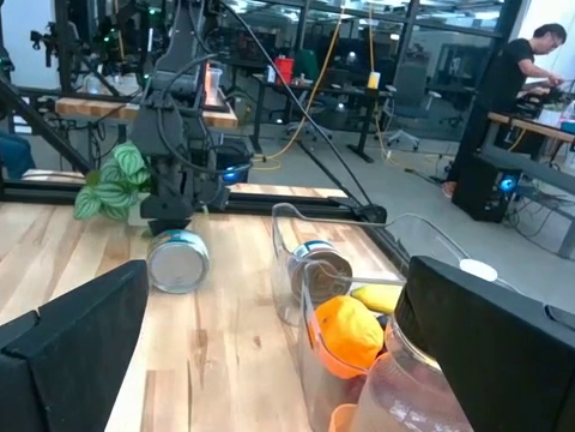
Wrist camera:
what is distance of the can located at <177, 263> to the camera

52 centimeters

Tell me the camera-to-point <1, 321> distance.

42 centimeters

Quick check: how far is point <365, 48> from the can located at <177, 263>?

451 centimeters

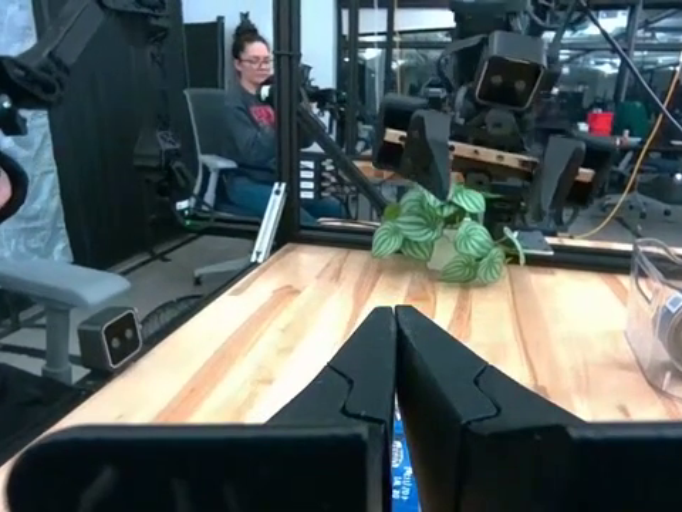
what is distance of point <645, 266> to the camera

46 centimeters

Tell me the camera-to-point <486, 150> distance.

36 centimeters

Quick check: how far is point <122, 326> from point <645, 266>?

51 centimeters

